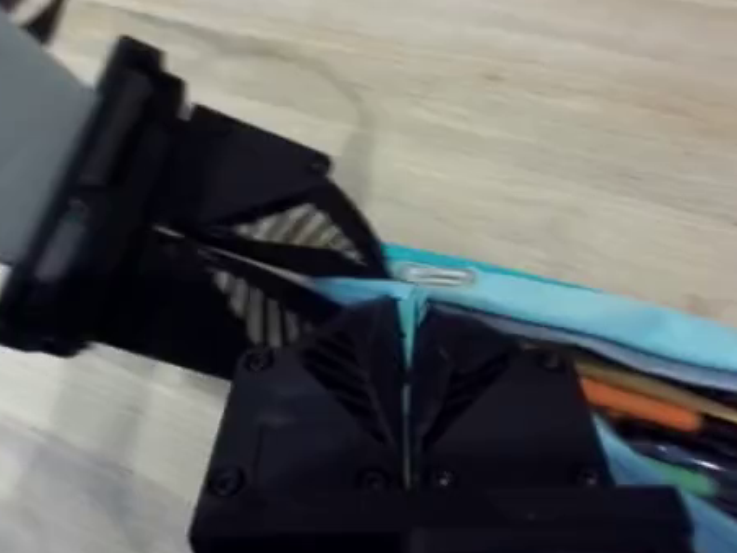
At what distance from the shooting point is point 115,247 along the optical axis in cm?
18.9

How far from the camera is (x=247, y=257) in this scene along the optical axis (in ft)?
0.698

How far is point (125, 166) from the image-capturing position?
191 mm

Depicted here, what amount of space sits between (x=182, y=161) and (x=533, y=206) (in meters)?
0.194

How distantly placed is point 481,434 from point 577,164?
24.6 centimetres

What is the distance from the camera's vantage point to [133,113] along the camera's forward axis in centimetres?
19.0

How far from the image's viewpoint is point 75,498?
31.9 cm

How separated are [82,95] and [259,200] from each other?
6.0cm

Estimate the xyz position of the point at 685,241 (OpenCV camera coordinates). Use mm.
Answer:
(164, -18, 301)

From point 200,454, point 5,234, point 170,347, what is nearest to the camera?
point 5,234

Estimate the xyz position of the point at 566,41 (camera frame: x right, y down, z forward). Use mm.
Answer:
(121, -144, 358)

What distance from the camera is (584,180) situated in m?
0.324

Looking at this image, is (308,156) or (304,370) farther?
(308,156)

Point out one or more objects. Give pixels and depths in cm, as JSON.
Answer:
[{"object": "bag", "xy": [721, 355], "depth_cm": 20.9}, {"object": "orange pen", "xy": [647, 408], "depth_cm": 24.2}]

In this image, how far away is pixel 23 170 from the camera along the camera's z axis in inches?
6.66

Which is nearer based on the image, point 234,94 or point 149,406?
point 149,406

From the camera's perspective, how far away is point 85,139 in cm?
18.4

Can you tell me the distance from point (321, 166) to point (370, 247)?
0.119ft
